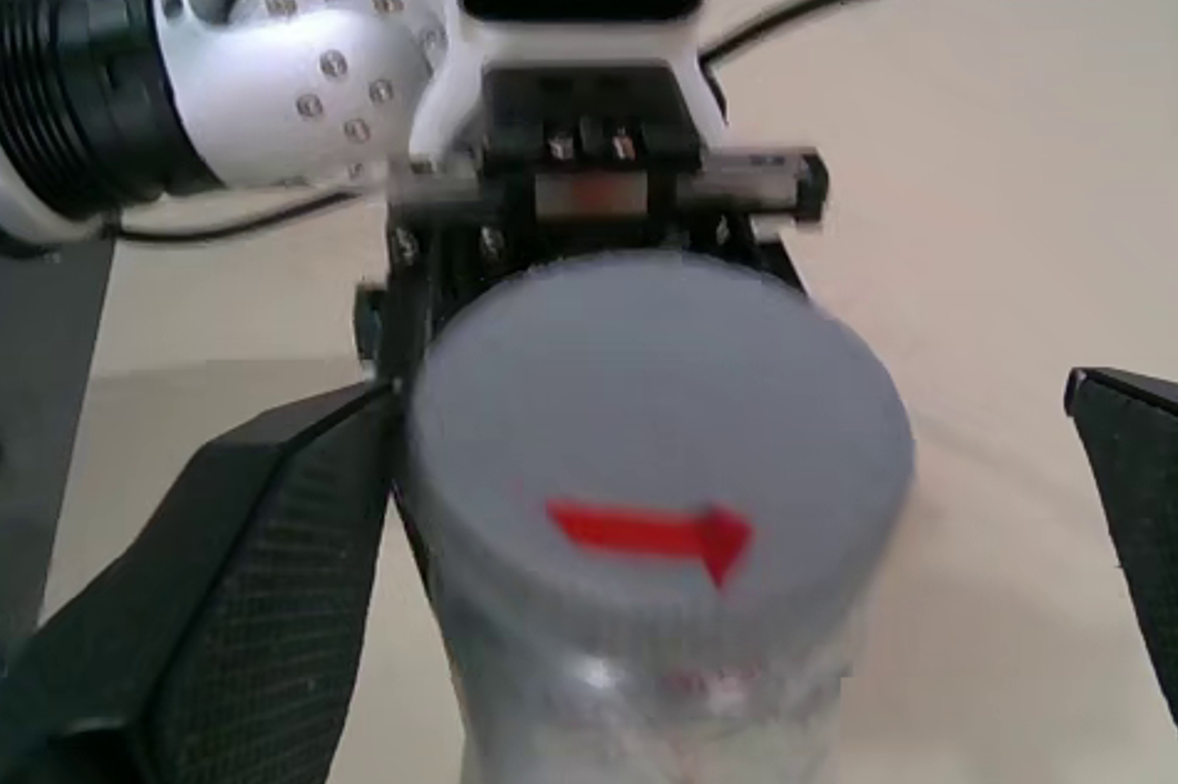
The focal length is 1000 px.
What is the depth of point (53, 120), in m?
0.222
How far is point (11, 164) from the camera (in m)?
0.224
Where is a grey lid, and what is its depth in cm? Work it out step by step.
Position in the image: (678, 383)
Edges: (415, 455), (911, 455)
Apparent span = 911 − 415 = 496 px
True span ≈ 4.6 cm
Distance from the camera = focal length × true span / apparent span = 1000 × 4.6 / 496 = 9.3 cm
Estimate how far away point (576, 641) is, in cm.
8.1
